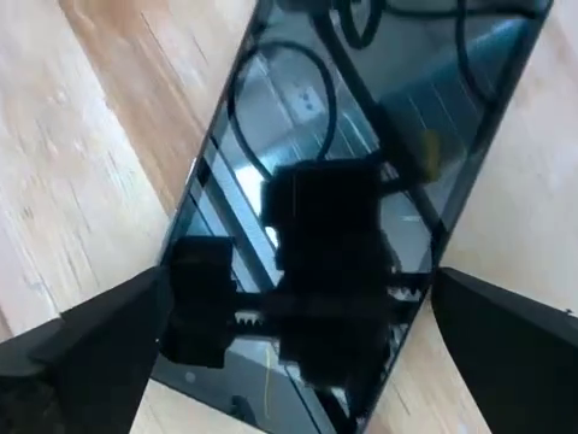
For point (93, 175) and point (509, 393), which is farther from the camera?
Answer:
Point (93, 175)
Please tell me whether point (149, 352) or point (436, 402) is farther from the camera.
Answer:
Point (436, 402)
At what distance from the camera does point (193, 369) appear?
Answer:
11.4 cm
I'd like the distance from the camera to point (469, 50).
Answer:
10.6 cm
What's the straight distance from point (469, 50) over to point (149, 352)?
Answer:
11.2 cm
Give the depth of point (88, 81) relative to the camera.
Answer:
12.5 cm
